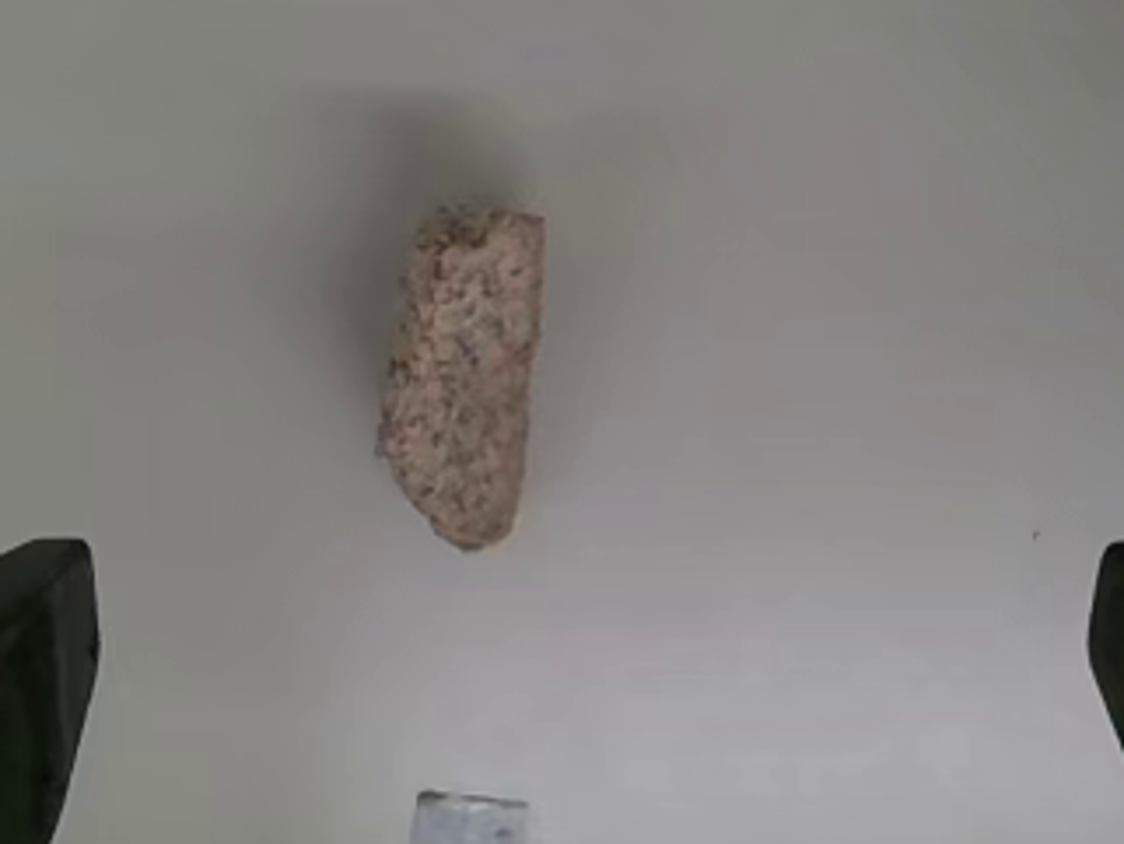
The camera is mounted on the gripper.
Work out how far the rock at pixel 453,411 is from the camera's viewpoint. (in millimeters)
244
